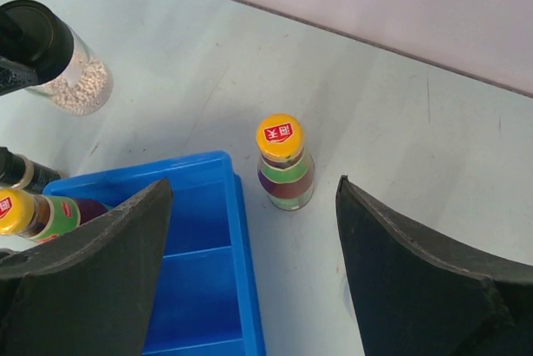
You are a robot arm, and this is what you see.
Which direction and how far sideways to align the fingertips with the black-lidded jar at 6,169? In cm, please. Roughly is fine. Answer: left 25
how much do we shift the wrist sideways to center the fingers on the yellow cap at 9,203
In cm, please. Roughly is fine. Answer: left 17
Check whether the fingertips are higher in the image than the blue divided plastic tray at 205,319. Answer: yes
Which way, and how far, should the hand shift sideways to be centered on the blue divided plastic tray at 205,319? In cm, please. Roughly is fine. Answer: left 5
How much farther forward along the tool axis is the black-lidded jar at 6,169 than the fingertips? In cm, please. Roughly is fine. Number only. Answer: 14
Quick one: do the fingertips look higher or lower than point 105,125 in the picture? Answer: lower
